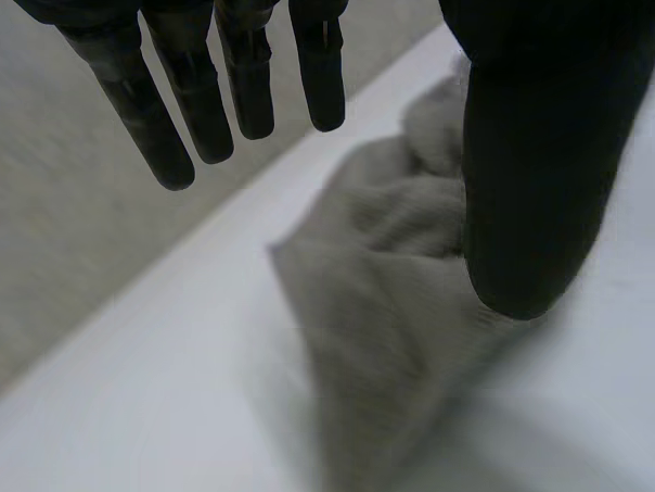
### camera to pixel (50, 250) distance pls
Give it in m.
Its depth is about 0.593 meters.

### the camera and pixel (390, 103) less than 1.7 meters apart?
yes

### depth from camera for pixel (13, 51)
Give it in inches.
21.1 inches.

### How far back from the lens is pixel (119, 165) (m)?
Pixel (119, 165) sits about 0.617 meters away.

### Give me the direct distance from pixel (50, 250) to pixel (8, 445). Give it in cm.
Estimated: 25.2 centimeters.

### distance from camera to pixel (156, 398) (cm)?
42.1 centimeters.

